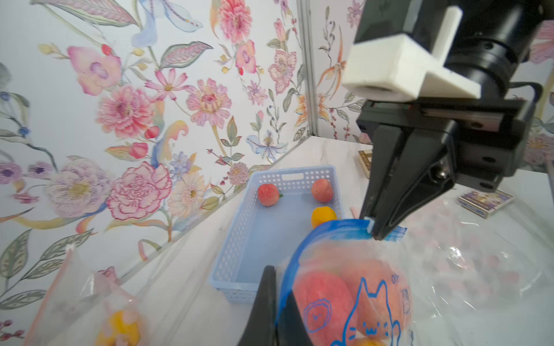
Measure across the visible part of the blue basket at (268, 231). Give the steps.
True size ≈ 39.5 cm
Edge pixels: (208, 279), (331, 165)
Size in the image = sqrt((331 - 208)^2 + (279 - 165)^2) = 168 px
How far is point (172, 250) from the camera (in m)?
0.53
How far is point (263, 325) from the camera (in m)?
0.06
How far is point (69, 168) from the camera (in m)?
0.40
